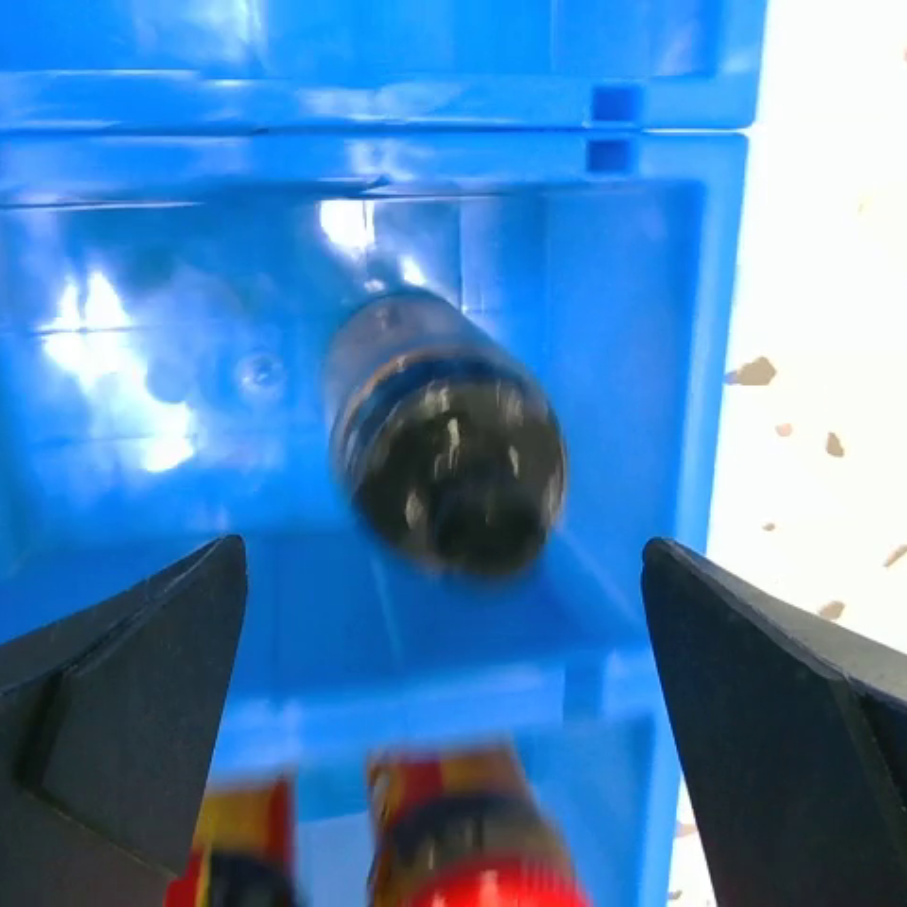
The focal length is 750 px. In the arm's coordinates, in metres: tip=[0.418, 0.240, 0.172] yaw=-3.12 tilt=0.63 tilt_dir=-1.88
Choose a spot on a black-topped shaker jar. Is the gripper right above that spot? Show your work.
Black-topped shaker jar: at (446, 446)
Going straight down, the gripper lands at: (430, 532)
Error right in the picture ≈ 0.008 m
Error up in the picture ≈ 0.013 m
Picture right, in the arm's axes = (cos(yaw), sin(yaw)) = (cos(-3.12), sin(-3.12)) = (-1.000, -0.022)
Picture up, in the arm's axes = (-sin(yaw), cos(yaw)) = (0.022, -1.000)
Move = error right * picture right + error up * picture up = 0.008 * (-1.000, -0.022) + 0.013 * (0.022, -1.000) = (-0.008, -0.013) m
Target = tip + move = (0.418, 0.240) + (-0.008, -0.013) = (0.410, 0.227) m
Distance to move = sqrt((-0.008)^2 + (-0.013)^2) = 0.015 m
Lined up (within 0.02 m)? 0.015 < 0.02, so yes
